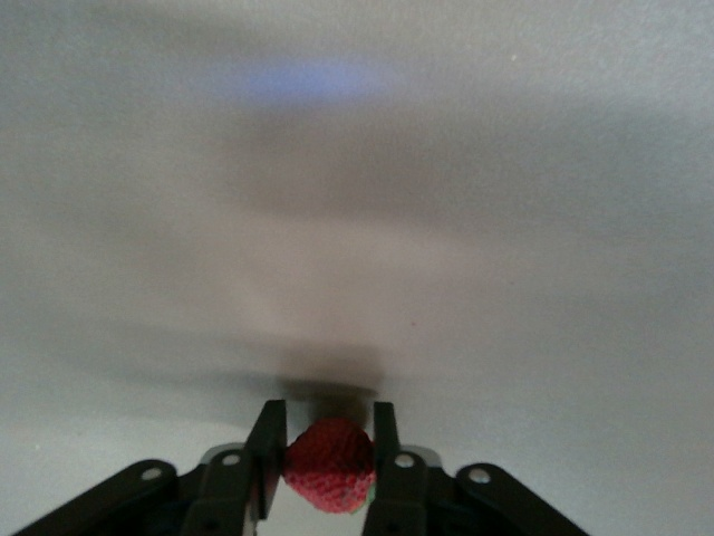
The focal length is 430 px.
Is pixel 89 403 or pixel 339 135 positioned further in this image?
pixel 89 403

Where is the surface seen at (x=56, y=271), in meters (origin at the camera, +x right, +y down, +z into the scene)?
(-0.096, 0.001, 0.136)

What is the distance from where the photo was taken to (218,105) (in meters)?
0.114

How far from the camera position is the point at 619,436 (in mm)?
172

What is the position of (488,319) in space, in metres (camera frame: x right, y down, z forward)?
(0.043, 0.017, 0.146)

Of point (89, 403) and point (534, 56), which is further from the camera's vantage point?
point (89, 403)

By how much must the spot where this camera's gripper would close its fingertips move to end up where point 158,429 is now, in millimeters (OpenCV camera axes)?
(-68, 3, 4)

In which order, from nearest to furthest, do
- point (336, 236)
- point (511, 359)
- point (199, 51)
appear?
point (199, 51) < point (336, 236) < point (511, 359)

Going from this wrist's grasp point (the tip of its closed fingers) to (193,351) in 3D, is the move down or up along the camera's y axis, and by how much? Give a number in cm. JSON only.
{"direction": "up", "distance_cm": 3.1}

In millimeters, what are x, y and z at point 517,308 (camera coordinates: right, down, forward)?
(52, 13, 144)

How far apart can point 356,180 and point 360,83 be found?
0.026 metres

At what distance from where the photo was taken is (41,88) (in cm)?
11.2

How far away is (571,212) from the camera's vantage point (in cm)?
12.8

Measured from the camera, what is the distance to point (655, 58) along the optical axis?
0.359 ft

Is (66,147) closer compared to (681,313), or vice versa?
(66,147)

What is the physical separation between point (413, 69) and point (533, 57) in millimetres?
31

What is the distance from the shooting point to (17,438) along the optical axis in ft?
0.556

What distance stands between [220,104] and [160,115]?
0.017m

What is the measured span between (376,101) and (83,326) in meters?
0.122

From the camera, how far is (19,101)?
11.3cm

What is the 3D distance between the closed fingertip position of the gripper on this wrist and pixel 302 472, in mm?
25

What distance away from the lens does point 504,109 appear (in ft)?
0.377

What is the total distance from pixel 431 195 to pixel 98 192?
0.097m

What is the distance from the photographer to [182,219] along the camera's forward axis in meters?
0.129

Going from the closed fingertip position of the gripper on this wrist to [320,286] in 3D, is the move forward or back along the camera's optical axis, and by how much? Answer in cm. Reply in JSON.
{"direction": "back", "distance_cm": 2.5}

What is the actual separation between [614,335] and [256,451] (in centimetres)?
12.5

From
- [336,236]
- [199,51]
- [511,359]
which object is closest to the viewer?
[199,51]
